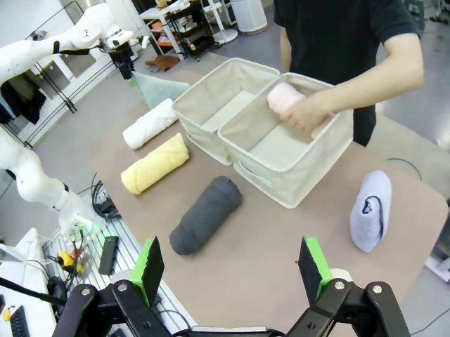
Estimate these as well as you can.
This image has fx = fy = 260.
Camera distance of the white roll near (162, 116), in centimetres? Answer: 85.7
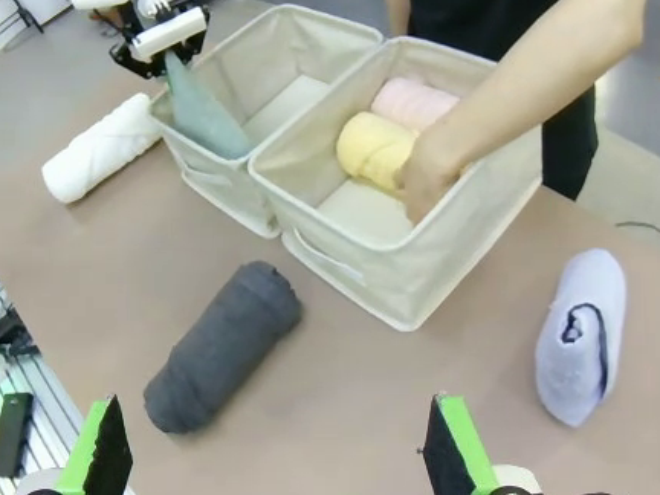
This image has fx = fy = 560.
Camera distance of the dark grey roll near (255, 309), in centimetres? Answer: 58.0
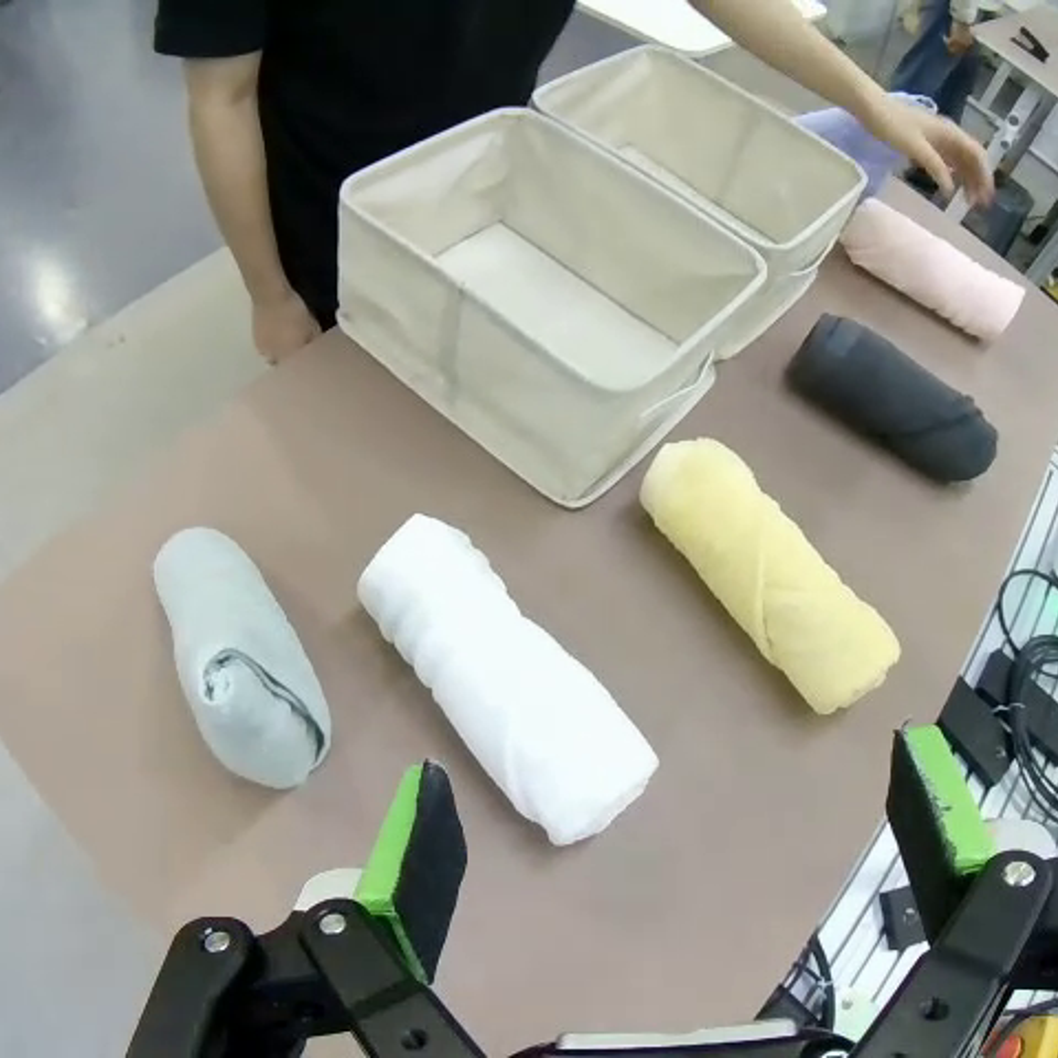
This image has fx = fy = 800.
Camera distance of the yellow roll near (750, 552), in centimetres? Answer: 59.6
